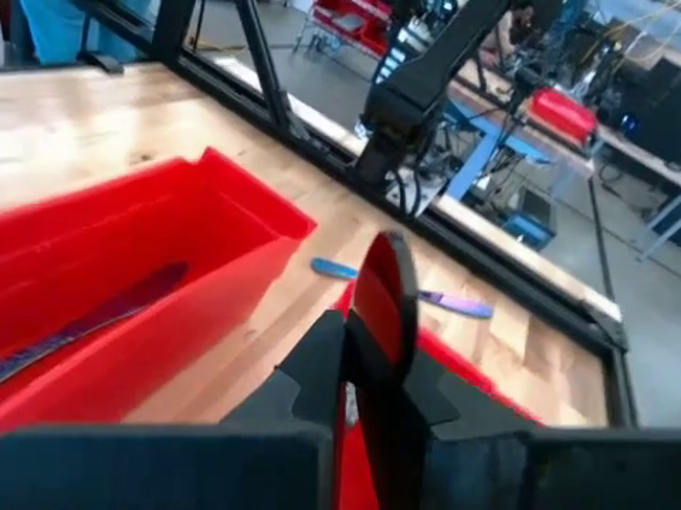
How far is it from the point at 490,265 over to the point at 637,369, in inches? 110.3 inches
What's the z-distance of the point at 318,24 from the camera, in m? 4.549 metres
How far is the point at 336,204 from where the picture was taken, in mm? 576 millimetres
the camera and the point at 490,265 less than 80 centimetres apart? yes
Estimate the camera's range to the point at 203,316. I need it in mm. 266 millimetres
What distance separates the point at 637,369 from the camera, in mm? 2836 millimetres
